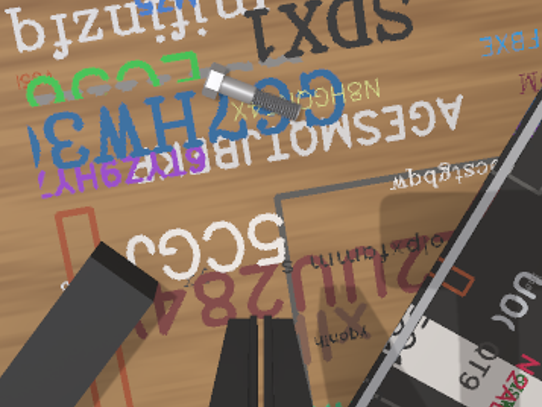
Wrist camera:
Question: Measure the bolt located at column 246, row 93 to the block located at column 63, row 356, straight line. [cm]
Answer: 9.8 cm

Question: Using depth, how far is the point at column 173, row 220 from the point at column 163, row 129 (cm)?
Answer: 3.0 cm

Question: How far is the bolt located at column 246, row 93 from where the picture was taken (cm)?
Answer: 26.6 cm

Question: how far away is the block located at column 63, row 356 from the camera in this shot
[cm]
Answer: 25.0 cm

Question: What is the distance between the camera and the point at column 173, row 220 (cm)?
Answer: 27.6 cm

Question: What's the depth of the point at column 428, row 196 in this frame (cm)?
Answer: 28.2 cm

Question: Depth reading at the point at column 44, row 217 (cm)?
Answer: 27.3 cm

